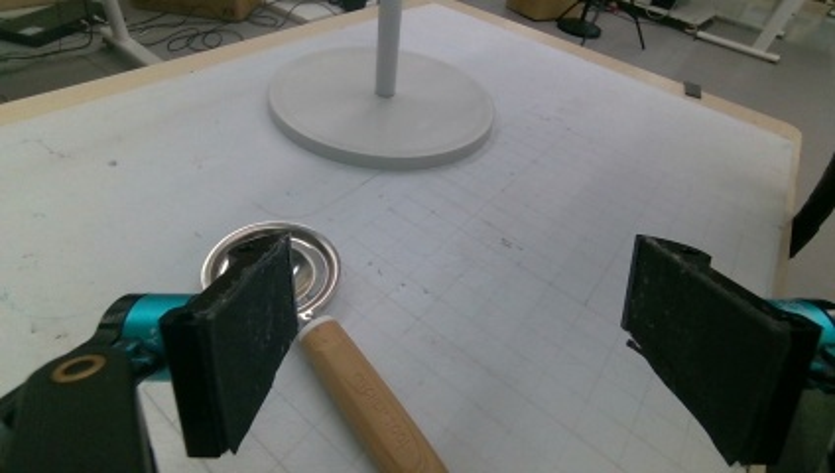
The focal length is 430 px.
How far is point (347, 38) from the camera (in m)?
0.51
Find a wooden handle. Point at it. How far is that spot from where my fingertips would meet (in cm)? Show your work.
Where the fingertips would meet: at (454, 264), depth ≈ 11.4 cm
Wooden handle: at (400, 452), depth ≈ 17.5 cm
Forward = object depth − fingertip depth = 17.5 − 11.4 = 6.1 cm
Right of the fingertips ≈ -1.7 cm
Down from the fingertips ≈ 8.1 cm
Straight-line distance = √(forward² + right² + down²) = √(6.1² + (-1.7)² + 8.1²) = 10.3 cm
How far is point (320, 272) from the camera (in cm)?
24.4
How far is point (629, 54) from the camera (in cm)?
242.3
